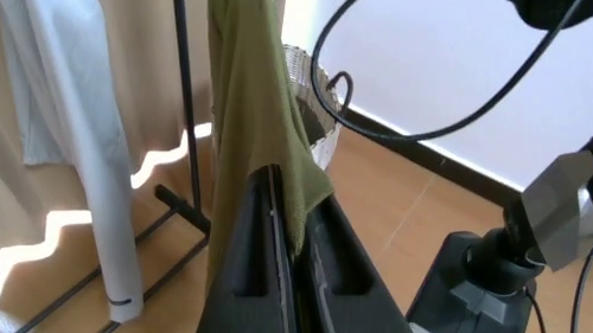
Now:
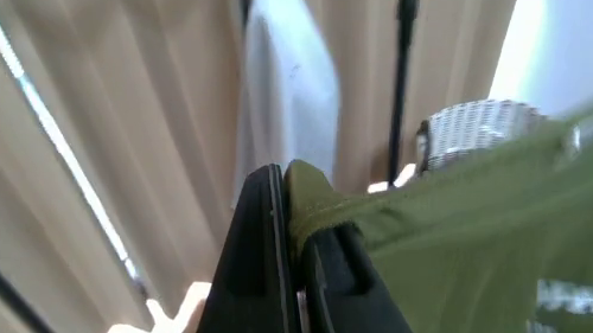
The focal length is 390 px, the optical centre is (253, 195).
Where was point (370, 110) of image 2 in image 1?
[169, 53]
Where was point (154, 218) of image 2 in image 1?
out of view
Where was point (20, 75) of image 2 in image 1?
out of view
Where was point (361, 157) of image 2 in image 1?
[168, 102]
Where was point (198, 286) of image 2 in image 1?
[10, 251]
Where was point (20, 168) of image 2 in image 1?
out of view
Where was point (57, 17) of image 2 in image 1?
out of view
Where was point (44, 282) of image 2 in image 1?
out of view
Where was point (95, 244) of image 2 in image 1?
out of view
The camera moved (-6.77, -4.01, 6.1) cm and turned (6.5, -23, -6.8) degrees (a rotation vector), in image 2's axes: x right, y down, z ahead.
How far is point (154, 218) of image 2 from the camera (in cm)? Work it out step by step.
In image 1: out of view, so can't triangulate
Depth by eye ≈ 97.5 cm
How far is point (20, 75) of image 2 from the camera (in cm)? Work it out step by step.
In image 1: out of view, so can't triangulate
Depth by eye ≈ 63.4 cm
